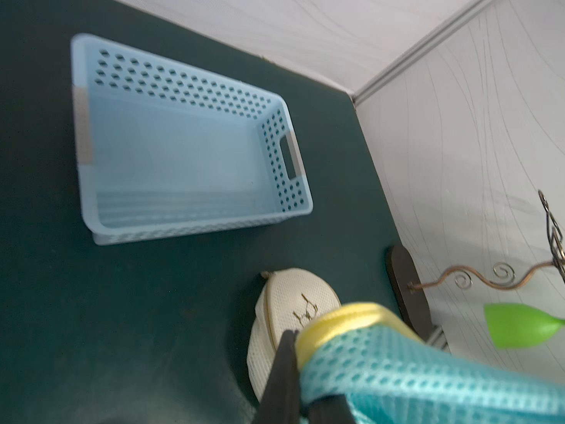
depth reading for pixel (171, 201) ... 37.0 centimetres
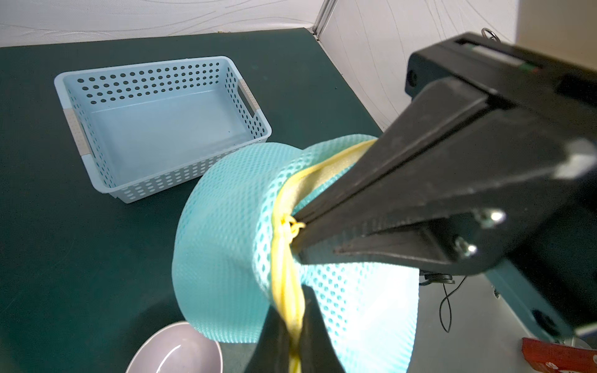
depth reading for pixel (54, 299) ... 29.3 centimetres
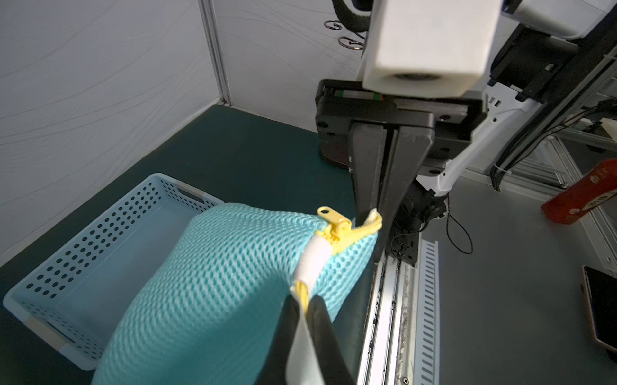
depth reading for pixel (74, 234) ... 49.3 centimetres
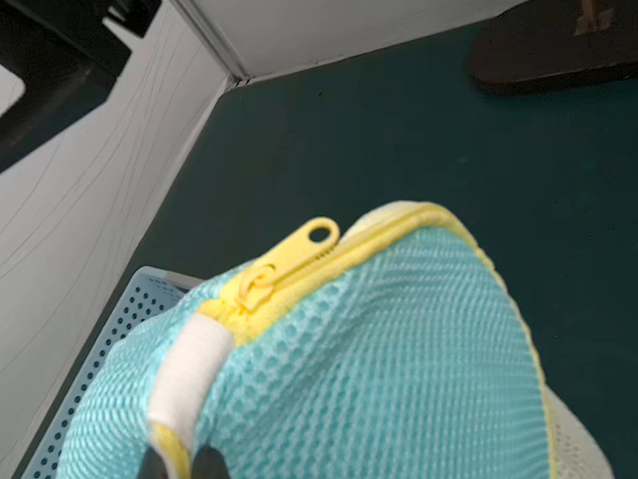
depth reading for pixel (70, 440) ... 10.0 centimetres
